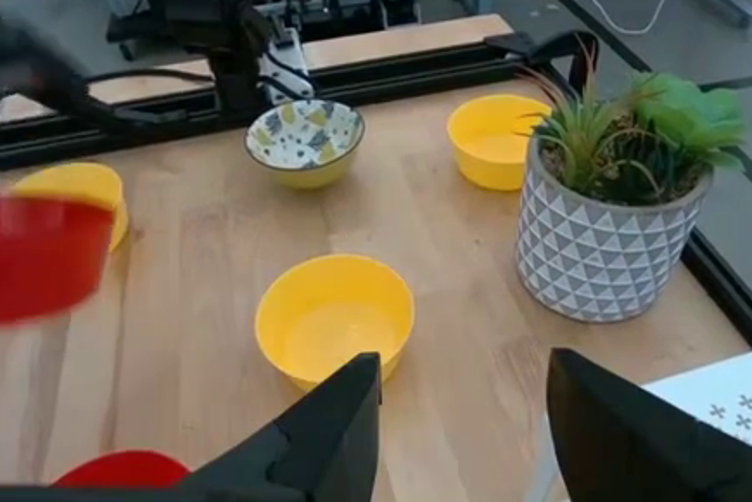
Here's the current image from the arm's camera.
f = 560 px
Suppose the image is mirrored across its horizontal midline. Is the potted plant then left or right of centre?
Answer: right
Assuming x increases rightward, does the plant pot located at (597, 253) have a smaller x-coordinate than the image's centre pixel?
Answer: no
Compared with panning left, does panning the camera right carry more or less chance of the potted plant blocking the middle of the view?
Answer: more
